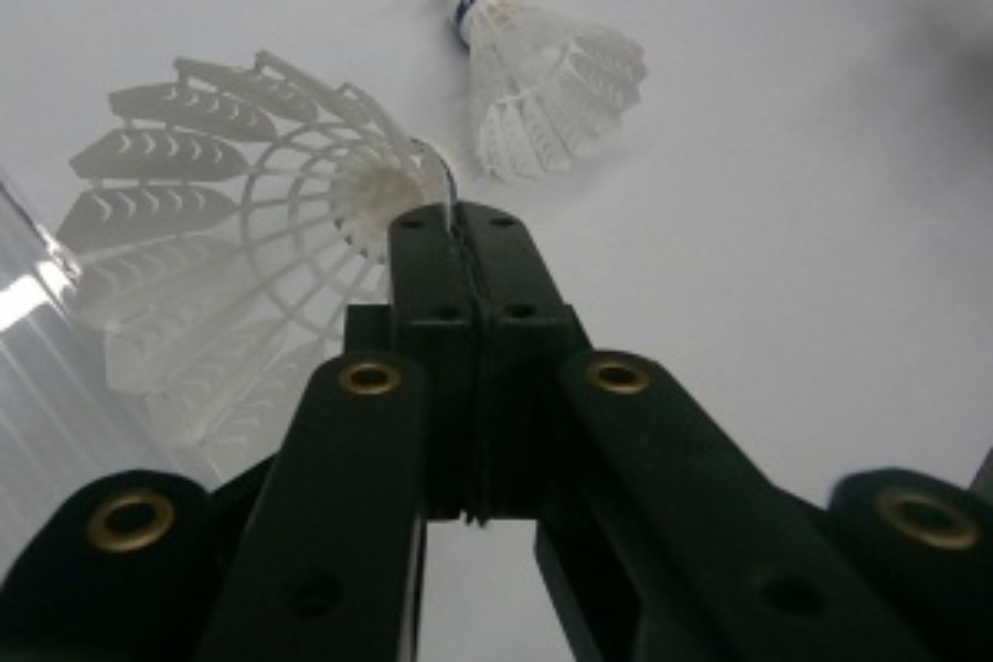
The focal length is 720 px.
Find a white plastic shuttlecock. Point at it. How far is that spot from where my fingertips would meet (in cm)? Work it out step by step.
Where the fingertips would meet: pixel (432, 263), depth ≈ 10.8 cm
White plastic shuttlecock: pixel (554, 64), depth ≈ 26.4 cm
Forward = object depth − fingertip depth = 26.4 − 10.8 = 15.6 cm
Right of the fingertips ≈ 5.2 cm
Down from the fingertips ≈ -8.0 cm
Straight-line distance = √(forward² + right² + down²) = √(15.6² + 5.2² + (-8.0)²) = 18.3 cm
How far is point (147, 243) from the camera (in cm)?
15.5
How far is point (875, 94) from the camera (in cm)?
34.4
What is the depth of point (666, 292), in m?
0.272
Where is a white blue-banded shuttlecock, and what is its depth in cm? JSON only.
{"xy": [223, 236], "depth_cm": 15.9}
